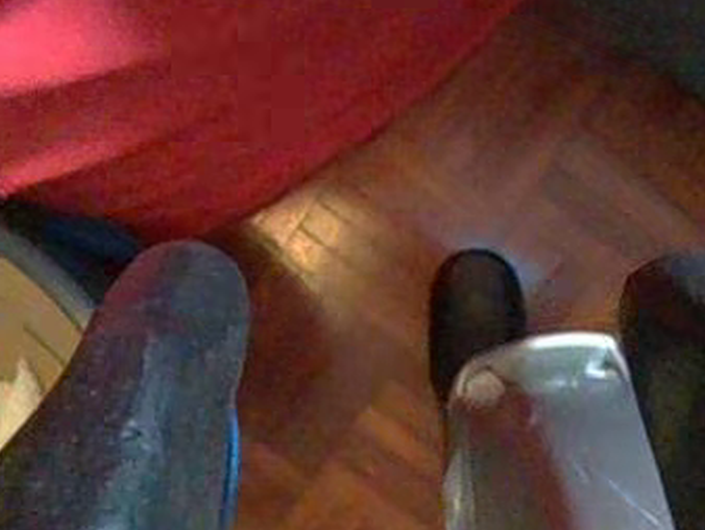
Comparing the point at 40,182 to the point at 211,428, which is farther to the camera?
the point at 40,182

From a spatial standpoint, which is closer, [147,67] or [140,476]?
[140,476]

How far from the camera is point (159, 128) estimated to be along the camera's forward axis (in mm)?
374

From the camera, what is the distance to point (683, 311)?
8.6 cm

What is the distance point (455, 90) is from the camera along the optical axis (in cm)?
63.2

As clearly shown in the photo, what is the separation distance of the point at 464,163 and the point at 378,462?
23.9cm

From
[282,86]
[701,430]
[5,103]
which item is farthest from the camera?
[282,86]

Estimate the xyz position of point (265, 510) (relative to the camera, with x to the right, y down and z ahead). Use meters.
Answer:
(-0.068, 0.190, 0.654)

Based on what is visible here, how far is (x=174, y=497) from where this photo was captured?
2.61 inches

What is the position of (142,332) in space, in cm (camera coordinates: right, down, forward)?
(-1.9, 0.6, 7.6)

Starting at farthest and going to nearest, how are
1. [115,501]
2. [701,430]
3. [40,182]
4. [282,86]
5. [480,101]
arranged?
1. [480,101]
2. [282,86]
3. [40,182]
4. [701,430]
5. [115,501]

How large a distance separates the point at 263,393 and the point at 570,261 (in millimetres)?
257

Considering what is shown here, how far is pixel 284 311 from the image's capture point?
2.137 feet

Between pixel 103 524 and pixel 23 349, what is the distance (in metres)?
0.497

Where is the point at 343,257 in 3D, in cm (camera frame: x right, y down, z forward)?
(-0.8, -0.6, 64.7)

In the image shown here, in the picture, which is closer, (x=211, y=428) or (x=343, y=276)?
(x=211, y=428)

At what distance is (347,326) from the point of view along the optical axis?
25.50 inches

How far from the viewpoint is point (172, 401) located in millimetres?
70

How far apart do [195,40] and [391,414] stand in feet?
1.246

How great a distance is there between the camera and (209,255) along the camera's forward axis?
98 millimetres

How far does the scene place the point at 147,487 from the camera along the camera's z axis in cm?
6.3

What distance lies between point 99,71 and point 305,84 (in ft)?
0.489

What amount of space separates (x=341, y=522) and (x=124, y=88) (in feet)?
1.387
